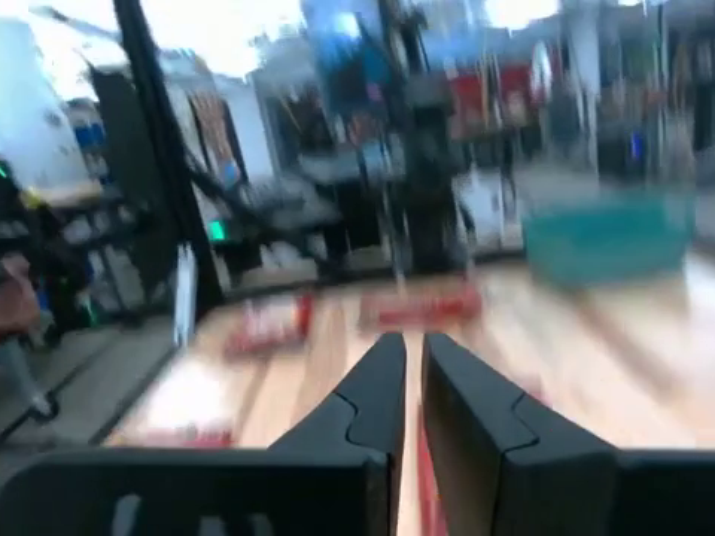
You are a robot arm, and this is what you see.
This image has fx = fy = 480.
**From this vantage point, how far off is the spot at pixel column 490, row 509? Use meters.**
0.068 meters

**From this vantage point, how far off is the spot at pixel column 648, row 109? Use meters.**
4.150 meters

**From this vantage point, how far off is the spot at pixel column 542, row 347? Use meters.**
0.482 meters

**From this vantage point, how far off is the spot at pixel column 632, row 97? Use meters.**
4.128 meters

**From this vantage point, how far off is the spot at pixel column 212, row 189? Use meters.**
0.715 meters

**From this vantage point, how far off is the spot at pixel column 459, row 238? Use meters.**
0.758 meters

